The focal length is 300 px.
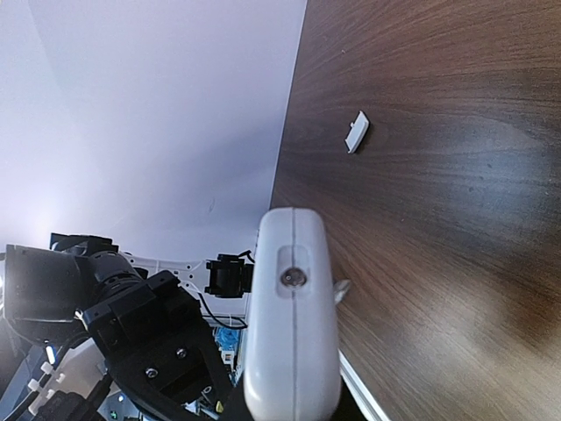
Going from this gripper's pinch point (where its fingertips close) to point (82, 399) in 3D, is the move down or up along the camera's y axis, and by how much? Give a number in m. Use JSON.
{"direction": "down", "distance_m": 0.056}

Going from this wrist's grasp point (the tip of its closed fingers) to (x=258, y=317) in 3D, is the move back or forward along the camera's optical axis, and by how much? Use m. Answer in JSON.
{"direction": "back", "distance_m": 0.041}

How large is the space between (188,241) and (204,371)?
0.66 m

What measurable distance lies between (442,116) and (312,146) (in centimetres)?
30.6

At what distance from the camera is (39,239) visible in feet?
2.14

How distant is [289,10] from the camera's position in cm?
70.3

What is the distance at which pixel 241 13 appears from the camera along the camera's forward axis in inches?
26.56

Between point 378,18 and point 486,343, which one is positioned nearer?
point 486,343

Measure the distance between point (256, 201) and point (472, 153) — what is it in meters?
0.64

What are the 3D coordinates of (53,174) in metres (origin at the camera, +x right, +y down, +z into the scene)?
(-0.626, -0.091, 0.635)

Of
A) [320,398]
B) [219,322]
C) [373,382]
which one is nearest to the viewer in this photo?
[320,398]

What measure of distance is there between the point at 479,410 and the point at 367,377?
0.15m

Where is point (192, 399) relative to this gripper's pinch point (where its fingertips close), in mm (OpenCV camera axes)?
(-58, 62, 58)

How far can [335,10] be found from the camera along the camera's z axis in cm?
47.9

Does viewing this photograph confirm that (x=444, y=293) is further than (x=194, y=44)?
No

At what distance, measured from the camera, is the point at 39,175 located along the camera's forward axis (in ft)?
2.04

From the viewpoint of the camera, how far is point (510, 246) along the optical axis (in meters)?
0.16

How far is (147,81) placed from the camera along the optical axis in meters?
0.65

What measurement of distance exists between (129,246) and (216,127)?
398 millimetres

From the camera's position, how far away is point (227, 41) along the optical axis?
0.68 m

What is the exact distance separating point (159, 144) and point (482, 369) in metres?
0.76

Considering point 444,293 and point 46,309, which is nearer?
point 46,309

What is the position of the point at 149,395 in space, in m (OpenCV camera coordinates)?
(-0.068, 0.094, 0.119)

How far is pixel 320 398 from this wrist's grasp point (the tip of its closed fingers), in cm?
5.7

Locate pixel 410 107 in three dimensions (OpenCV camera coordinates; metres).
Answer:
(0.129, -0.103, 0.274)

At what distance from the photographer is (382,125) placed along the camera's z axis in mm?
321

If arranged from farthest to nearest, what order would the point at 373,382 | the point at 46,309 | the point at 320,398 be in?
the point at 373,382 → the point at 46,309 → the point at 320,398
